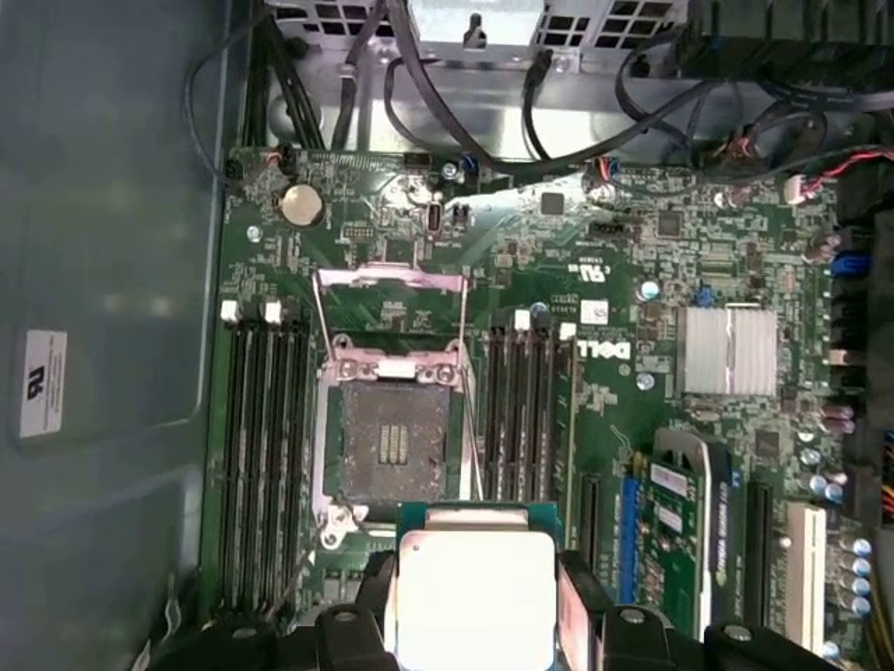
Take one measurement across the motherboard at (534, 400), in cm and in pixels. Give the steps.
Actual size ≈ 30.7 cm
Endpoints: (213, 382), (852, 419)
Apparent size = √((852 - 213)² + (419 - 382)²) = 640 px
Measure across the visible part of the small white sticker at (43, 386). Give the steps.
Actual size ≈ 3.0 cm
Endpoints: (40, 434), (47, 332)
Apparent size = √((47 - 40)² + (434 - 332)²) = 102 px
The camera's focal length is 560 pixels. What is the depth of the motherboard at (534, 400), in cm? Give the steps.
Distance from the camera = focal length · actual size / apparent size = 560 · 30.7 / 640 = 26.9 cm
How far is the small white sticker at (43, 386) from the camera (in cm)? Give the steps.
Distance from the camera = focal length · actual size / apparent size = 560 · 3.0 / 102 = 16.5 cm
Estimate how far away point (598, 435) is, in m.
0.270
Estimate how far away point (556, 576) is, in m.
0.151
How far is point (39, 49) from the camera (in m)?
0.153
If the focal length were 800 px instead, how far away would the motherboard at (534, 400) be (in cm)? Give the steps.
Distance from the camera = focal length · actual size / apparent size = 800 · 30.7 / 640 = 38.4 cm
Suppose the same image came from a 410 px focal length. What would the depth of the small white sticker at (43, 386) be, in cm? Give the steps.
Distance from the camera = focal length · actual size / apparent size = 410 · 3.0 / 102 = 12.1 cm
